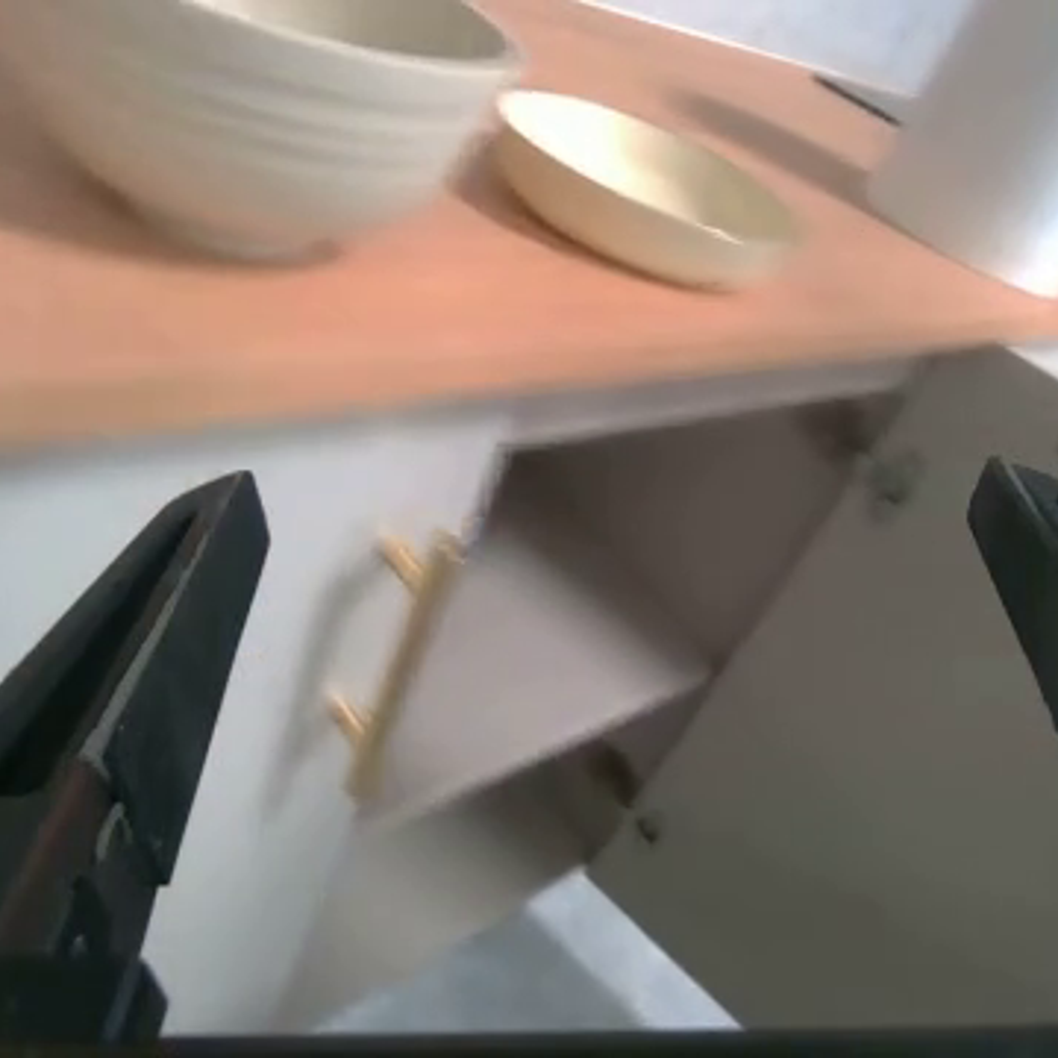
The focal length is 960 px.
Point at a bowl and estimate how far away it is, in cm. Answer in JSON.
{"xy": [277, 119], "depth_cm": 21.6}
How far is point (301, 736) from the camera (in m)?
0.38
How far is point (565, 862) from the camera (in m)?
0.91
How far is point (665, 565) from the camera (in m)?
0.77
